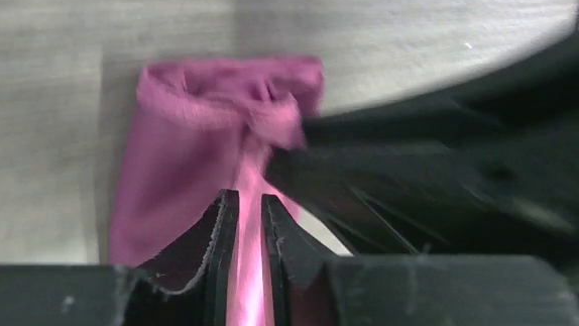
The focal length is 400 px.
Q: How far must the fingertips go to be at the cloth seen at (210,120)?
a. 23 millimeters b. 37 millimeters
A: b.
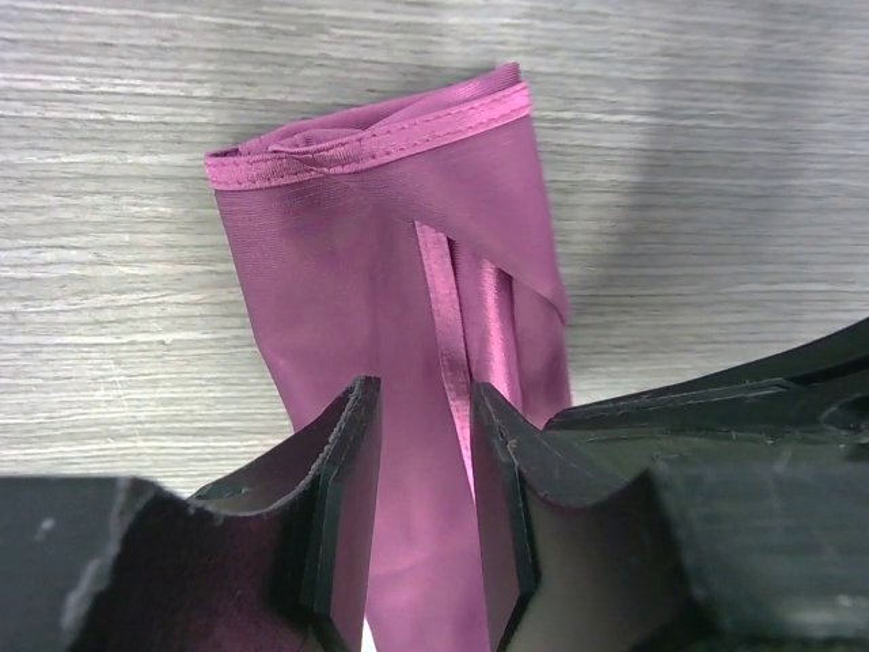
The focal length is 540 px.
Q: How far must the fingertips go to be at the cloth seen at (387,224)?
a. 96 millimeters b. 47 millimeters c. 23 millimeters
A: b.
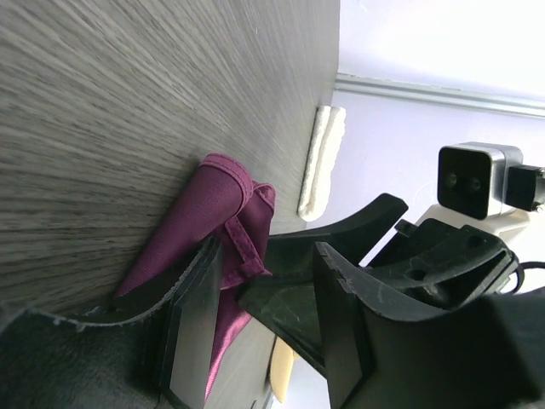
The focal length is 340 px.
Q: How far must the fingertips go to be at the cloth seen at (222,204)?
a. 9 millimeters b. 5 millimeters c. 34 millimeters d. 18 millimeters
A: c.
